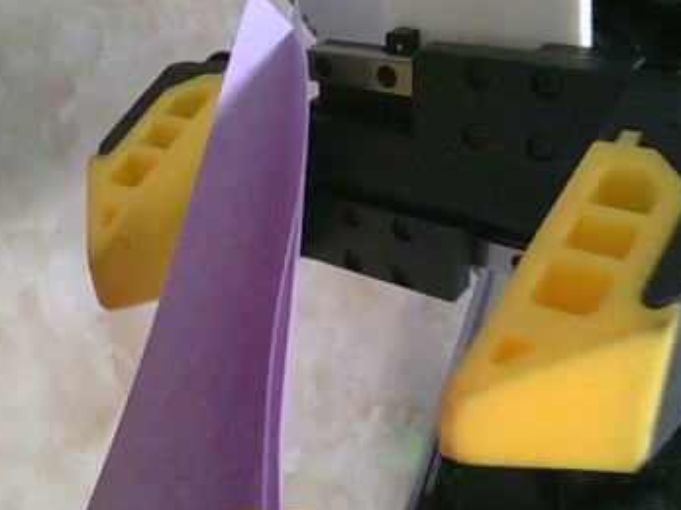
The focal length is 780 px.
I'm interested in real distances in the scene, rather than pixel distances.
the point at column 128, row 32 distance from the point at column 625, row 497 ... 35.6 centimetres
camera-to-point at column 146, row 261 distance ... 17.3 centimetres
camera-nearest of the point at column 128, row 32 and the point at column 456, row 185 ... The point at column 456, row 185
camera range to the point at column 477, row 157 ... 18.8 centimetres
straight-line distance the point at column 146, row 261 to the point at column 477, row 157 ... 8.2 centimetres
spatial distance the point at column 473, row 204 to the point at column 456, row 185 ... 0.7 centimetres
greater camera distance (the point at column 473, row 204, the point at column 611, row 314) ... The point at column 473, row 204
